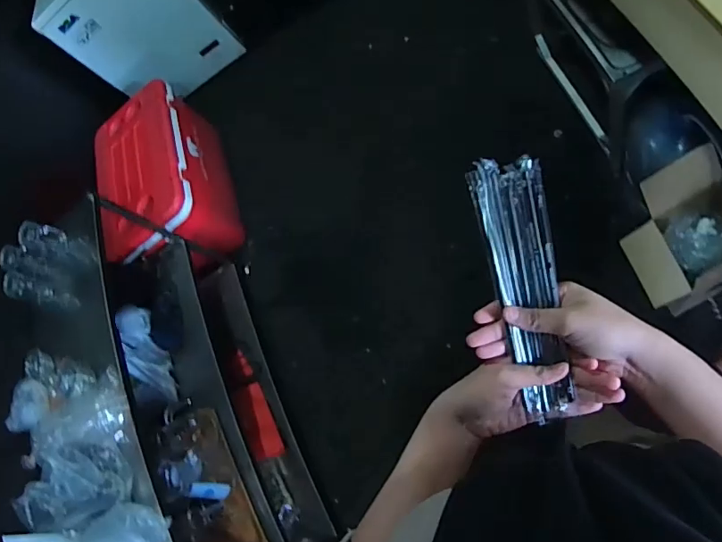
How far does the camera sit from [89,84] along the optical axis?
245.3cm

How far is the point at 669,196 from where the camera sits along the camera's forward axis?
102.9 centimetres

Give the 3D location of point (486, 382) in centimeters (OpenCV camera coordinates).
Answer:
(10.3, 9.4, 44.6)

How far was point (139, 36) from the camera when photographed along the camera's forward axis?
6.410ft

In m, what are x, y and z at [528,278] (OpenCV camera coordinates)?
(0.140, 0.007, 0.446)

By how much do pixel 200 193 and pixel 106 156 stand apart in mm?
453

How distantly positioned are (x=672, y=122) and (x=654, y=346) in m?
0.893

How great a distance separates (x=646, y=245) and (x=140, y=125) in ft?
5.332

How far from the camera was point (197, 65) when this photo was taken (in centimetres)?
221.7

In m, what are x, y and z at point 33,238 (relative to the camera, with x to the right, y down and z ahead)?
(-0.848, -0.067, 1.221)

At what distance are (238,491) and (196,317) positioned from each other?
1.639ft

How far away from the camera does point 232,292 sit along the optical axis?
1.848 meters

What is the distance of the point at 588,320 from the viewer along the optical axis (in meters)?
0.402

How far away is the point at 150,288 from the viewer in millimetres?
1576

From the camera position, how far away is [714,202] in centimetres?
108.6

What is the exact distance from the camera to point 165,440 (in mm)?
1293
